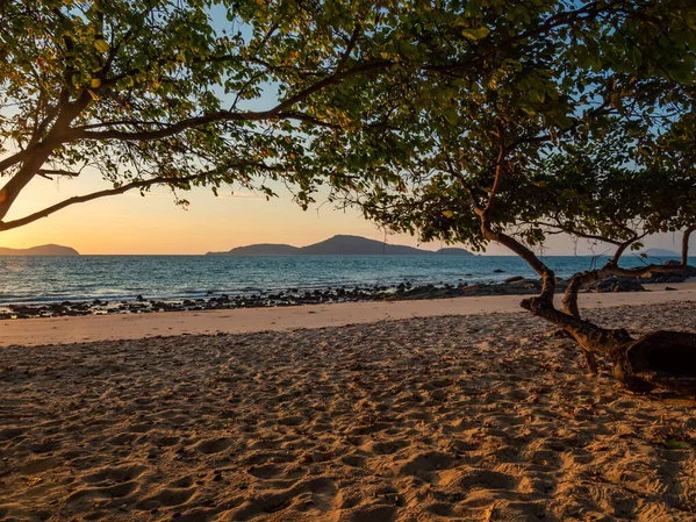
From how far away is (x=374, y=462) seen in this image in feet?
15.4

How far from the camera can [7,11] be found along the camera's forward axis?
4.79m

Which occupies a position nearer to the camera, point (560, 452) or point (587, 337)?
point (560, 452)

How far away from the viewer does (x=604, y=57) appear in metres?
3.47

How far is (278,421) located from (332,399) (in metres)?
1.20

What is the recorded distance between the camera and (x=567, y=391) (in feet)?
23.1

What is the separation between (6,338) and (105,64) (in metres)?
13.1

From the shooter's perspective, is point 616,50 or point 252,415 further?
point 252,415

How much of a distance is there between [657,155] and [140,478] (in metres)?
7.88

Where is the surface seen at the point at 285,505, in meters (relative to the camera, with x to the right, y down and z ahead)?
(-0.55, 2.13, 3.89)

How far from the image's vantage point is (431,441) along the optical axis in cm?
520

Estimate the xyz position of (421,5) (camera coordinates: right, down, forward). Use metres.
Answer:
(0.59, -2.06, 3.58)

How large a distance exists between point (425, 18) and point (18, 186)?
5.14m

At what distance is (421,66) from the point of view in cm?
417

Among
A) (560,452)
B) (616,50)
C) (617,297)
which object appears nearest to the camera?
(616,50)

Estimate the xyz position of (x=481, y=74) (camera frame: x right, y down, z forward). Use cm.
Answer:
(137, -190, 455)

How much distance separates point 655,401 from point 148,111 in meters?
8.73

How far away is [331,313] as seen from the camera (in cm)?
2156

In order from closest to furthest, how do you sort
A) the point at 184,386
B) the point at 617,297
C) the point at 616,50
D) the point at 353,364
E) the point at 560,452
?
the point at 616,50 < the point at 560,452 < the point at 184,386 < the point at 353,364 < the point at 617,297

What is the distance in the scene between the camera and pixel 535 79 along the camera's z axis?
343 cm

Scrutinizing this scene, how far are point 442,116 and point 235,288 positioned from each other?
41.3 metres

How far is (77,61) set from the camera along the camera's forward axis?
207 inches

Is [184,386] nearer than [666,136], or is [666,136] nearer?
[666,136]
